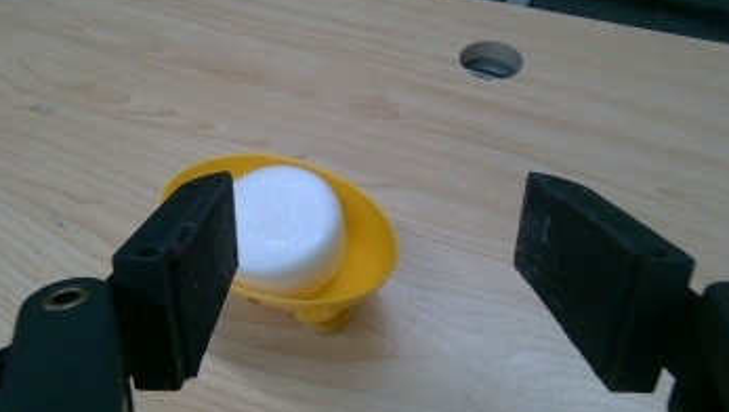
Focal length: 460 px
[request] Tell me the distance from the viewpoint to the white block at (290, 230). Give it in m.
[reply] That's 0.209 m.
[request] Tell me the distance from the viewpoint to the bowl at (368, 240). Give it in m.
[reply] That's 0.226 m.
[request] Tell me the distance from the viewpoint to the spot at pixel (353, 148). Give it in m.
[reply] That's 0.322 m.
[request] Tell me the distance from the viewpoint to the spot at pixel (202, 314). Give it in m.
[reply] That's 0.079 m.
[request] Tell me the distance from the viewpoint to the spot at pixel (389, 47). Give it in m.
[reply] That's 0.387 m.
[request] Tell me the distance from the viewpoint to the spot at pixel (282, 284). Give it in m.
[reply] That's 0.203 m.
